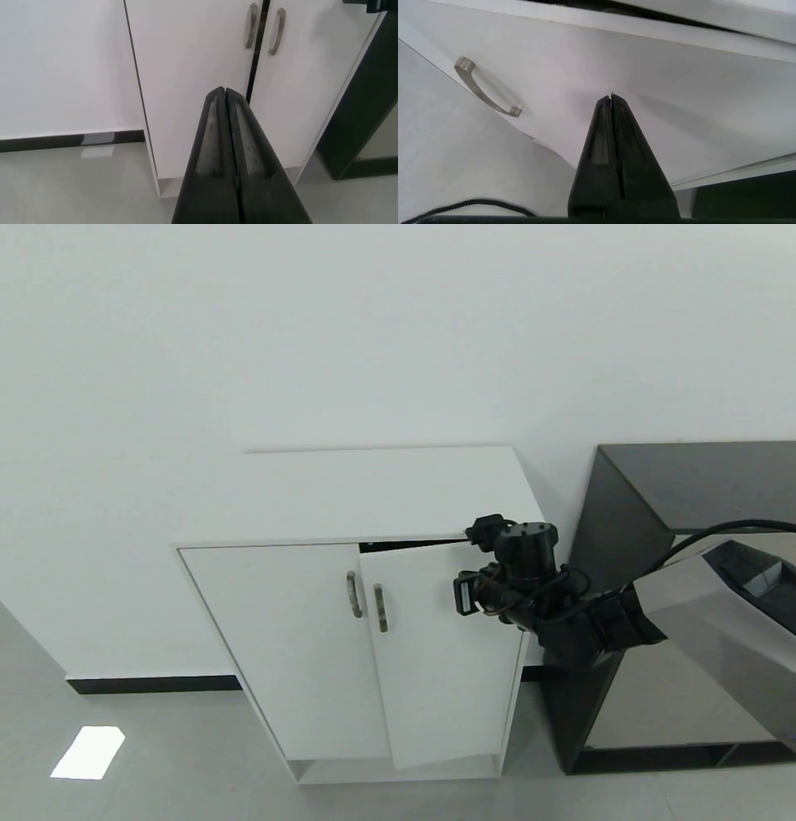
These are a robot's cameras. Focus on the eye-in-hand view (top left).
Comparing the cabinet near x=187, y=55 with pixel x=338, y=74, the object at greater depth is pixel x=338, y=74.
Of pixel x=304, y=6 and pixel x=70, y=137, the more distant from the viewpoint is pixel x=70, y=137.
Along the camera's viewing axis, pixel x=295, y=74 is 0.694 m out.
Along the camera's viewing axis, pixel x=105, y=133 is 1.085 m out.
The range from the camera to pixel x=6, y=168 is 1.033 m.
